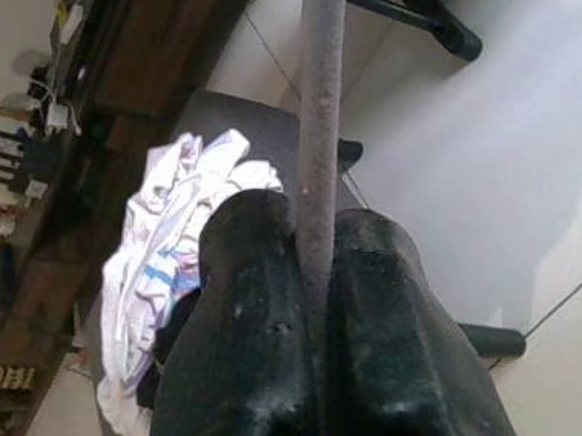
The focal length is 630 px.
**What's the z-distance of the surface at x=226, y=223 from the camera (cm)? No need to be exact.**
Roughly 8 centimeters.

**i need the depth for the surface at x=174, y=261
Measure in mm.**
It's roughly 726 millimeters from the lens.

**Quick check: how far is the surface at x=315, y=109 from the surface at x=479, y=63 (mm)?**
Estimated: 987 millimeters.

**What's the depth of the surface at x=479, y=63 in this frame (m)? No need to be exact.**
Roughly 0.99 meters from the viewpoint.

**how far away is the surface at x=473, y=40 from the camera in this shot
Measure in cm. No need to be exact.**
Looks like 97 centimeters.

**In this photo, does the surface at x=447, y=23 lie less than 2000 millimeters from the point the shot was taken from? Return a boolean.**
True

